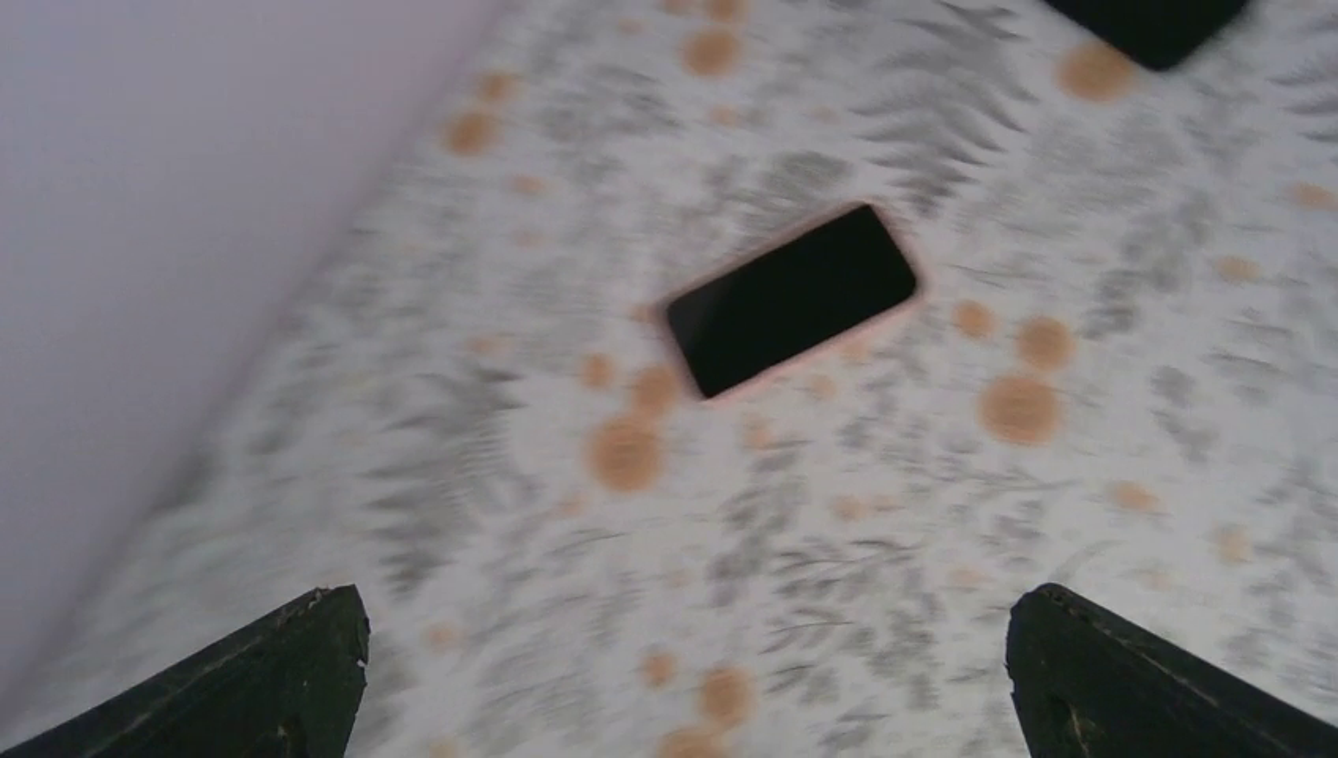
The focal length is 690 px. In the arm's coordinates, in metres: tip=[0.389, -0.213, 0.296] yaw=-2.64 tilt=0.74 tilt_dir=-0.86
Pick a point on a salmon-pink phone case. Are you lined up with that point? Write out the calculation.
Salmon-pink phone case: at (889, 316)
Spot straight below the gripper: (786, 588)
Gap right in the picture ≈ 0.066 m
Gap up in the picture ≈ 0.150 m
Picture right, in the arm's axes = (cos(yaw), sin(yaw)) = (cos(-2.64), sin(-2.64)) = (-0.877, -0.481)
Picture up, in the arm's axes = (-sin(yaw), cos(yaw)) = (0.481, -0.877)
Move = gap right × picture right + gap up × picture up = 0.066 × (-0.877, -0.481) + 0.150 × (0.481, -0.877) = (0.014, -0.163) m
Goal = tip + move = (0.389, -0.213) + (0.014, -0.163) = (0.403, -0.376) m
Length of the move = √(0.014² + (-0.163)²) = 0.164 m
Lined up (within 0.02 m)? 0.164 ≥ 0.02, so no
